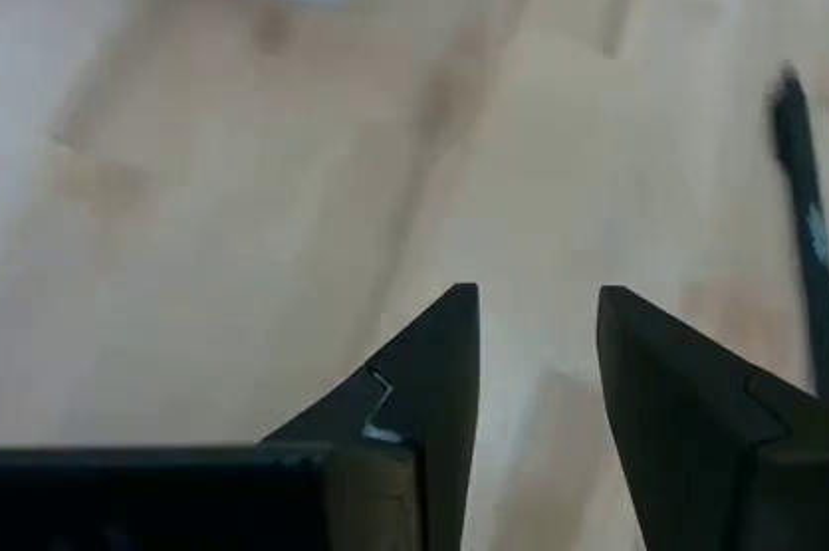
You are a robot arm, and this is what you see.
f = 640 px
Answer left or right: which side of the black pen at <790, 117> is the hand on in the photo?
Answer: Left.
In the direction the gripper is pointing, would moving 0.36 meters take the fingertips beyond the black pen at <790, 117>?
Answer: Yes.
